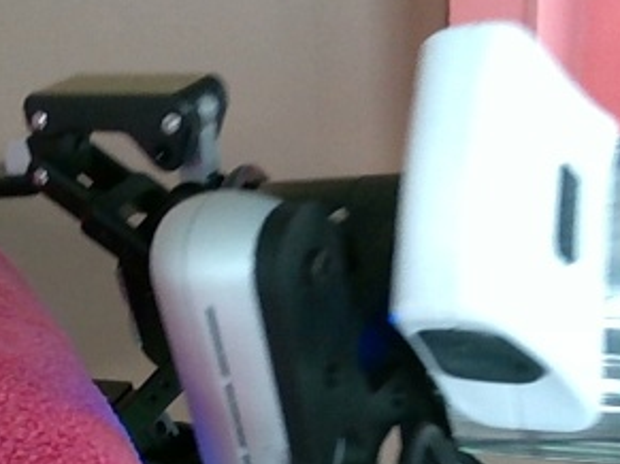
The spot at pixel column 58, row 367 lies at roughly 14.7 centimeters from the camera.
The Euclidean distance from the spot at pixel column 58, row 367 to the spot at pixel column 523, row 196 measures 9.4 centimeters.
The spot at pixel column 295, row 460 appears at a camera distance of 17.3 centimeters.
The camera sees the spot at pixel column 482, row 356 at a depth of 16.8 centimeters.
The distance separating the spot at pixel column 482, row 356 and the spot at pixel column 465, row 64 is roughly 5.7 centimeters.
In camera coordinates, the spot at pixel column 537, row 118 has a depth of 17.1 centimeters.
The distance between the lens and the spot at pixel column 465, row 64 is 16.4 centimeters.
